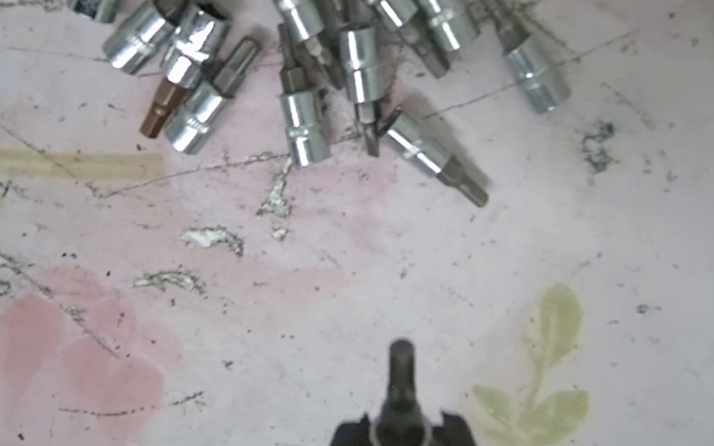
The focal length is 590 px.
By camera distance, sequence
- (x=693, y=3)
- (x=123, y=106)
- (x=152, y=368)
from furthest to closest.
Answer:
(x=152, y=368)
(x=123, y=106)
(x=693, y=3)

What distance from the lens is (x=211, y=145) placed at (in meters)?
0.166

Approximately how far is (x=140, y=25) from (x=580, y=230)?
12.7cm

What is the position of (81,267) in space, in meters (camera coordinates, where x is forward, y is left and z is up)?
(0.186, 0.081, -0.010)

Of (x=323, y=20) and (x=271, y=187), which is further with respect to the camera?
(x=271, y=187)

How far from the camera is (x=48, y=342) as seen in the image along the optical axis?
19.7 cm

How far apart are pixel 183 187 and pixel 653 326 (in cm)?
14.0

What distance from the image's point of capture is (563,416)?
188mm

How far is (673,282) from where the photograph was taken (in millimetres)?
167

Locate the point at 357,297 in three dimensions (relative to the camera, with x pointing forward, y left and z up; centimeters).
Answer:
(18.0, -0.1, -1.9)

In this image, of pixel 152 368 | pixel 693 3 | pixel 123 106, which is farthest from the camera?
pixel 152 368

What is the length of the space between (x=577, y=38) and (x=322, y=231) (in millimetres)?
85

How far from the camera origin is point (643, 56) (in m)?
0.143

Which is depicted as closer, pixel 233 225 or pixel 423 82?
pixel 423 82

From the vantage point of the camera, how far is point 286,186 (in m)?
0.168

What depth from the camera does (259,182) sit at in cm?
16.9

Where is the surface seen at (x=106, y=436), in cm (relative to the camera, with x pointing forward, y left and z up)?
(20.9, 7.9, -6.1)

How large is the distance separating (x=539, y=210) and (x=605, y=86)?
36 mm

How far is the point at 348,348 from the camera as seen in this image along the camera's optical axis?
187 mm

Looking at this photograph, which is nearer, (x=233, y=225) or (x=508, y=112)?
(x=508, y=112)

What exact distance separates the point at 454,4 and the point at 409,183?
0.159 feet

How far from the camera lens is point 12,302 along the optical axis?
0.193m

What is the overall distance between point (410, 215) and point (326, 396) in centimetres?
6.2
